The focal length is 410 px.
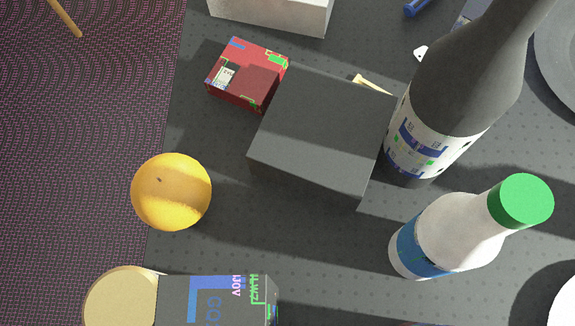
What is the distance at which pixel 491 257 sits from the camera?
301 millimetres

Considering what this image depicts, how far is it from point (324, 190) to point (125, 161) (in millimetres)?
1228

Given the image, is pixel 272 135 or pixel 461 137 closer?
pixel 461 137

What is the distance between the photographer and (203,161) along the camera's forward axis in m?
0.490

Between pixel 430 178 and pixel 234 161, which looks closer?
pixel 430 178

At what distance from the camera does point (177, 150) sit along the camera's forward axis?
49.5cm

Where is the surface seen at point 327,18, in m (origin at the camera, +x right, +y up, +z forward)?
(0.053, 0.189, 0.534)

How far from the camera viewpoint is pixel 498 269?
0.439 metres

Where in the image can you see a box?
[247, 75]

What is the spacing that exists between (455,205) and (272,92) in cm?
28.2

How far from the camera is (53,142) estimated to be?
151.1 centimetres

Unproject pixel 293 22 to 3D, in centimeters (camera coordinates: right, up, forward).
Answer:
(0.8, 18.3, 52.9)

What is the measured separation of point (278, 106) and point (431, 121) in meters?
0.175

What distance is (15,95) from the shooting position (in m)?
1.583

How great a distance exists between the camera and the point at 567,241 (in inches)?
17.63

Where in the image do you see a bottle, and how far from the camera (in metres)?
[468, 227], 0.276 metres

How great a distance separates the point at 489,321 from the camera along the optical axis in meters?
0.422

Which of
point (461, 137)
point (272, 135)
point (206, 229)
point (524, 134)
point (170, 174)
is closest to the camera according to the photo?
point (461, 137)

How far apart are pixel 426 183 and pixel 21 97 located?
1659 mm
